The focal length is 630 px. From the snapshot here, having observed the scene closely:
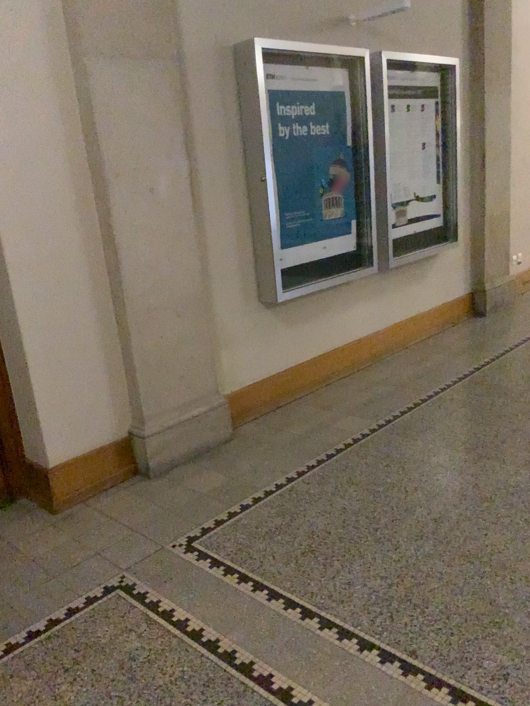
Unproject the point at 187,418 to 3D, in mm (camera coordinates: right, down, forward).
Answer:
(-432, 365, 3478)

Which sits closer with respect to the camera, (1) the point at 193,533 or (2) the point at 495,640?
(2) the point at 495,640

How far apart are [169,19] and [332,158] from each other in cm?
143

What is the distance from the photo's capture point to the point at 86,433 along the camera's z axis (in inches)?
124

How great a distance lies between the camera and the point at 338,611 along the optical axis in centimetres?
218

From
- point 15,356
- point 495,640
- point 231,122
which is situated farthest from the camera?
point 231,122

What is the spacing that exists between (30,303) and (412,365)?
2.88 metres

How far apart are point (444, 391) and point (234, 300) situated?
1505 mm

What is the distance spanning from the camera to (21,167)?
2740 mm

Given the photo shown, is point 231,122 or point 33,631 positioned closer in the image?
point 33,631

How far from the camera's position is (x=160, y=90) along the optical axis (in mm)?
3078

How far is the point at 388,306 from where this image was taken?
16.2ft

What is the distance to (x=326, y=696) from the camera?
1.84 m

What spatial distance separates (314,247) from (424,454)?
160cm

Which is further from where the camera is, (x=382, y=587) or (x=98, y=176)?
(x=98, y=176)

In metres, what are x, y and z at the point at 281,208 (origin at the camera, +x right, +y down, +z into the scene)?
(0.11, -0.91, 3.93)

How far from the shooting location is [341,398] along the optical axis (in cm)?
418

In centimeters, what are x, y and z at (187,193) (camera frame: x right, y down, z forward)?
(-41, -84, 331)

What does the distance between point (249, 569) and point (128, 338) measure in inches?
52.4

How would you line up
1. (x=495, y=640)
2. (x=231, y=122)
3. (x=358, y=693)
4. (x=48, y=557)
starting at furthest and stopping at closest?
(x=231, y=122) → (x=48, y=557) → (x=495, y=640) → (x=358, y=693)

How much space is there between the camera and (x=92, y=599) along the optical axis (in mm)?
2358

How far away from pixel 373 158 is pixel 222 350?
1.80 meters

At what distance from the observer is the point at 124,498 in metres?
3.12
